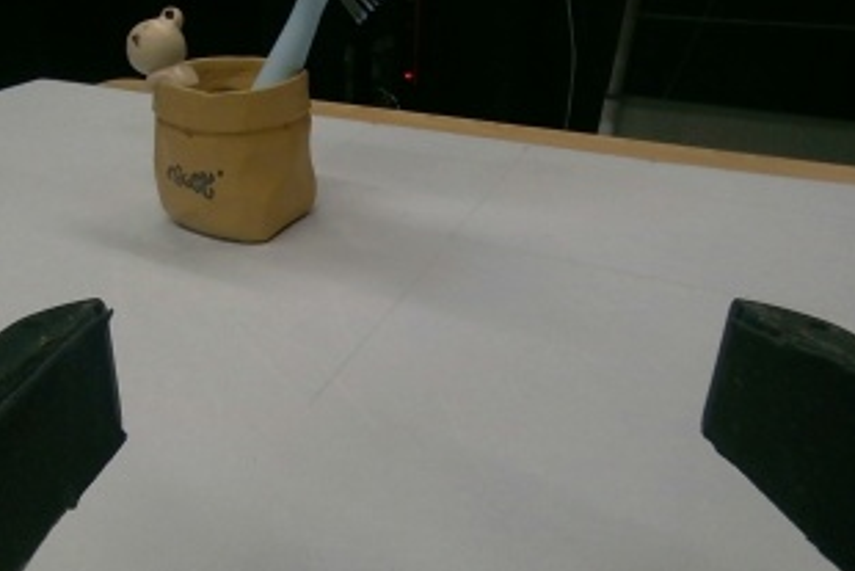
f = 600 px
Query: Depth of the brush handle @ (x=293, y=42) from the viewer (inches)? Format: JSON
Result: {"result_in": 11.2}
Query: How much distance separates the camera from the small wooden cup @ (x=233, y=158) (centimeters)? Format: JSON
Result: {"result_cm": 28.0}
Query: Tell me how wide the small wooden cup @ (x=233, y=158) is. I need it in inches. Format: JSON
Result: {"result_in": 3.0}
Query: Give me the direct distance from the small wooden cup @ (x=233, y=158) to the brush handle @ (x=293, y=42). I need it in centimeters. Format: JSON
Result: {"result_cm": 6.3}
